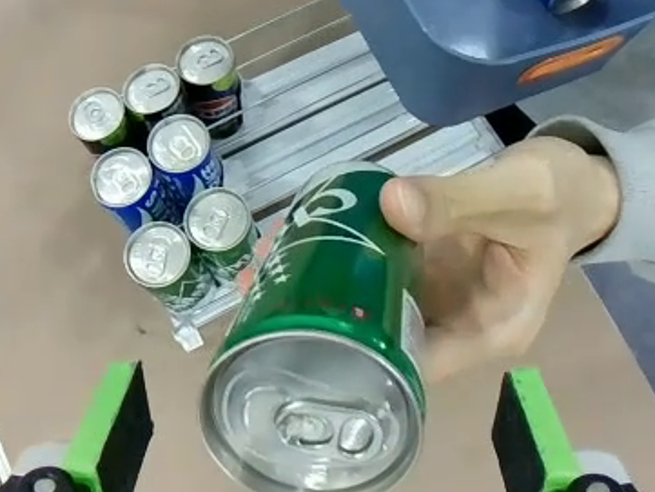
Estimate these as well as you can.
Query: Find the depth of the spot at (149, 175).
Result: 50.2 centimeters
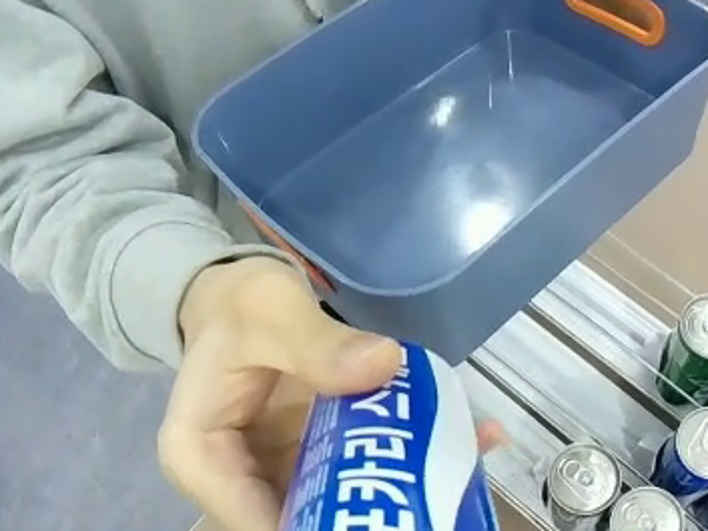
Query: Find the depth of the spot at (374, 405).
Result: 19.5 centimeters
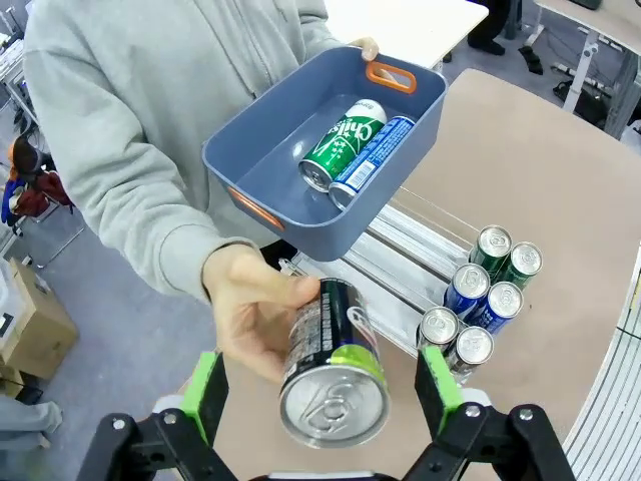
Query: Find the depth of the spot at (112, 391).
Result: 149.6 centimeters
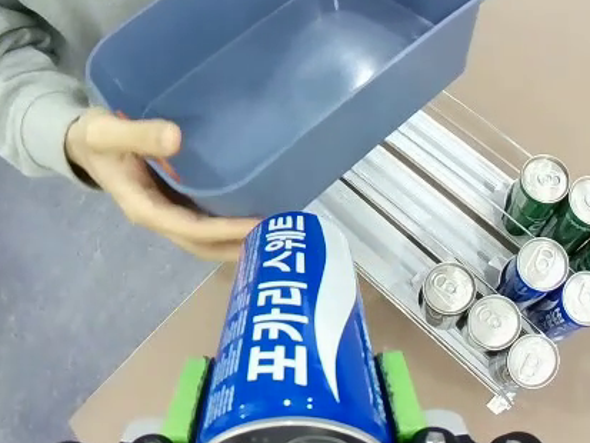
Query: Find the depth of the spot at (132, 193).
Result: 33.5 centimeters
